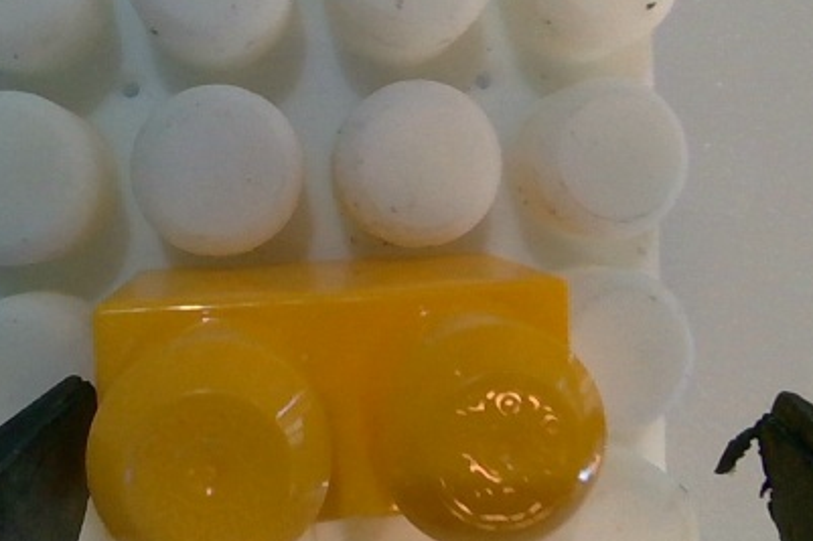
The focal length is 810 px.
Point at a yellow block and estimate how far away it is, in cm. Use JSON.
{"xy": [278, 398], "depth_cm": 8.5}
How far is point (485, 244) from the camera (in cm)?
13.1
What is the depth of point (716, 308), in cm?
15.4
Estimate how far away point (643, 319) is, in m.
0.124
